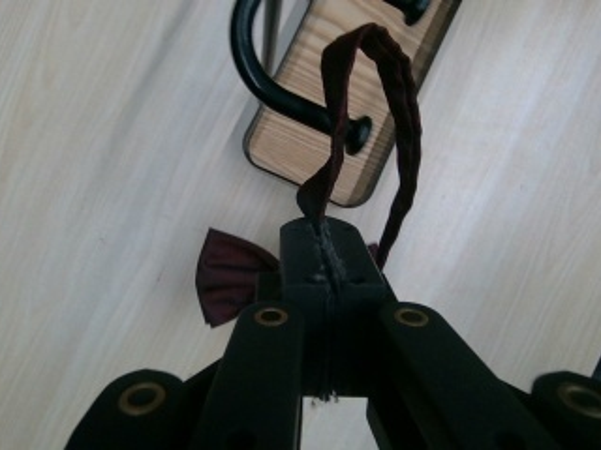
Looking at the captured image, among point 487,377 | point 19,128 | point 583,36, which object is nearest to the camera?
point 487,377

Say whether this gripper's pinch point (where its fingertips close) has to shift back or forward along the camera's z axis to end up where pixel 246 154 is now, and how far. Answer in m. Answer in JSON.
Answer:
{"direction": "forward", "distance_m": 0.195}

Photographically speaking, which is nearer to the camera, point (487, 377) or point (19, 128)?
point (487, 377)

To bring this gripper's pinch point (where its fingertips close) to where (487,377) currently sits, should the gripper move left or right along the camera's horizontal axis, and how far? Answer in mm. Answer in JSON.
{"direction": "right", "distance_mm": 22}

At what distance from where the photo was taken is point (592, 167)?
33.3cm

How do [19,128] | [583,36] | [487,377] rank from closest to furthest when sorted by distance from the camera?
[487,377], [19,128], [583,36]

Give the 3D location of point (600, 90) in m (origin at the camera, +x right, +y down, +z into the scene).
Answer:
(0.237, -0.106, 0.333)

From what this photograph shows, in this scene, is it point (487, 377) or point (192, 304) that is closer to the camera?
point (487, 377)

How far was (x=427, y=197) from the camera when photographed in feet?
1.063

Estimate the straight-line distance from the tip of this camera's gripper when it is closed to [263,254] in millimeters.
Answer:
201

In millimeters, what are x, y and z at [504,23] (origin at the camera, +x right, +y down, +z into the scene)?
(160, -159, 326)

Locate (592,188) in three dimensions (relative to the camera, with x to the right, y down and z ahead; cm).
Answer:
(23.1, -2.9, 33.4)

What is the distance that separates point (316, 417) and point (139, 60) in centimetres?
30.9

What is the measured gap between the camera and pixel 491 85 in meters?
0.326

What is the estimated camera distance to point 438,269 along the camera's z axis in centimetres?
32.6

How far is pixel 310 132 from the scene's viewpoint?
0.308m

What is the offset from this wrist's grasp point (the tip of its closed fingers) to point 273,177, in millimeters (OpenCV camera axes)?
(-26, -43, 201)

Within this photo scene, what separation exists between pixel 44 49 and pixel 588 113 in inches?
16.86

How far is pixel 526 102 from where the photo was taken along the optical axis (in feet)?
1.078

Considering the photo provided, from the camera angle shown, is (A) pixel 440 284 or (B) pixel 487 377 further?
(A) pixel 440 284

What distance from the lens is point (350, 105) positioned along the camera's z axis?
311mm

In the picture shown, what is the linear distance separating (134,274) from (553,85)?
0.361m

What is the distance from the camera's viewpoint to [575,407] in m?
0.056

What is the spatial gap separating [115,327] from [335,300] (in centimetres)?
28.0

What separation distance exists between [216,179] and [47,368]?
19.8 centimetres

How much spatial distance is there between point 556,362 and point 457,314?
3.55 inches

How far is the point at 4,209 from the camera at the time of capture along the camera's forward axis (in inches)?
11.77
